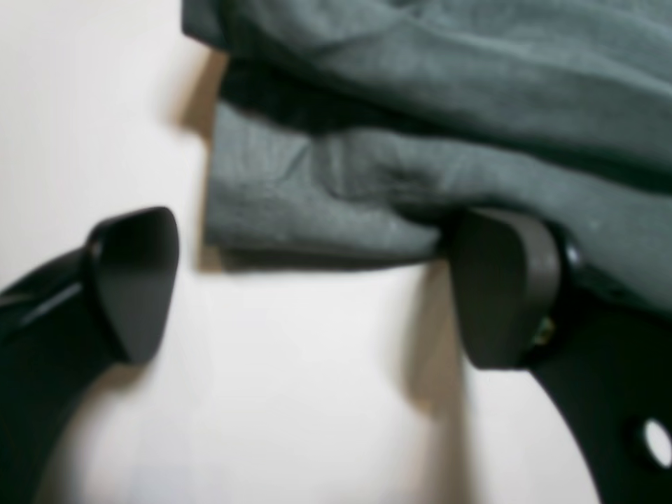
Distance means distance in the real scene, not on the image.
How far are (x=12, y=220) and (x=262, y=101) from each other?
0.091m

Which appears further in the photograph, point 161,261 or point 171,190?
point 171,190

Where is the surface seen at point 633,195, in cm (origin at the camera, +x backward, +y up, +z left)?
(-10.5, 1.5, -7.9)

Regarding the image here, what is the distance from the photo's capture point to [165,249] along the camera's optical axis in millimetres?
88

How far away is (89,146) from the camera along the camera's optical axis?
11.9 centimetres

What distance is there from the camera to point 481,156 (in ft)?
0.311

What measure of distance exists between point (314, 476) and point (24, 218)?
123 millimetres

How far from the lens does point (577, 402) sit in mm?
68

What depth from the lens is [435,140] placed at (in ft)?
0.309

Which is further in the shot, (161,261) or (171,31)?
(171,31)

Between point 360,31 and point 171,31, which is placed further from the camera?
point 171,31

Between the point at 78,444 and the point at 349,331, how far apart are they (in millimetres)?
92

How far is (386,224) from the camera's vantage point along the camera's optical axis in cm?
9.9

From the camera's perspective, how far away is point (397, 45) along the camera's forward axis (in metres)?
0.085

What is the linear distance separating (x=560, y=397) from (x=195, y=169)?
0.371 feet

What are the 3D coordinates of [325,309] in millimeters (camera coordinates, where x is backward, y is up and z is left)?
(-120, -18, 4)

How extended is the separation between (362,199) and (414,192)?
1.3cm

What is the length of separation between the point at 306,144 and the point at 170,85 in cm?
5.8

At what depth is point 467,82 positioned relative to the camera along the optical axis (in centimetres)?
8.8

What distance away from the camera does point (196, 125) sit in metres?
0.121

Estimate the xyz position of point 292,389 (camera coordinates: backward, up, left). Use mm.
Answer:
(-118, -43, 14)
